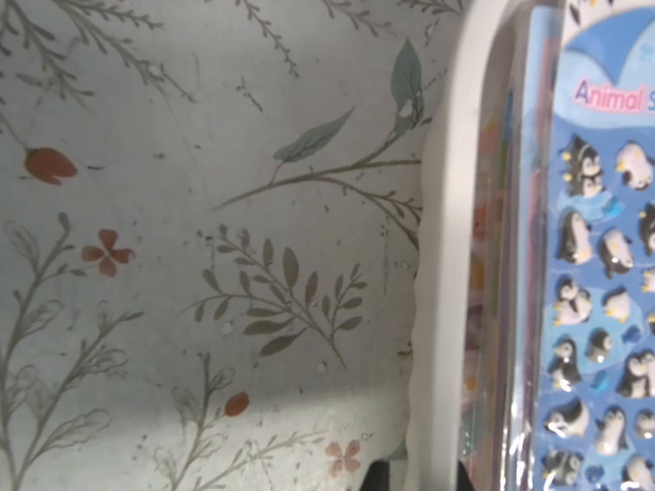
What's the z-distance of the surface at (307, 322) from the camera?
12.9 cm
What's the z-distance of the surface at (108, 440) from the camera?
13.0 cm
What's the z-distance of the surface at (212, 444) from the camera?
13.0 cm
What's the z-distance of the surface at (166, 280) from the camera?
12.9 cm
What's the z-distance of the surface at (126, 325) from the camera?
12.9 cm
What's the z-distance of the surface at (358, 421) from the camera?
13.0 cm
